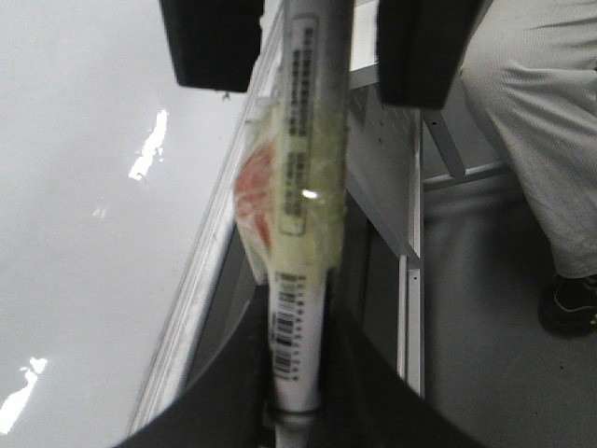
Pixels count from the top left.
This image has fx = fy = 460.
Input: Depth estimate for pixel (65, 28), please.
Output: Approx. 30.4 centimetres.
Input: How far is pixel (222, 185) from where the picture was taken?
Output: Approx. 30.0 centimetres.
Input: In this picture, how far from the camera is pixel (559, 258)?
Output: Approx. 94.4 centimetres.
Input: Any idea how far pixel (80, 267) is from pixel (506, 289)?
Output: Approx. 112.2 centimetres.
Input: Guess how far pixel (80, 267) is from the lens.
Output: Approx. 23.6 centimetres.
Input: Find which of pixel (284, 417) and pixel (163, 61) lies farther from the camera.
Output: Pixel (163, 61).
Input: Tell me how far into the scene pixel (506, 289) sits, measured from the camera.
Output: Approx. 115.0 centimetres.
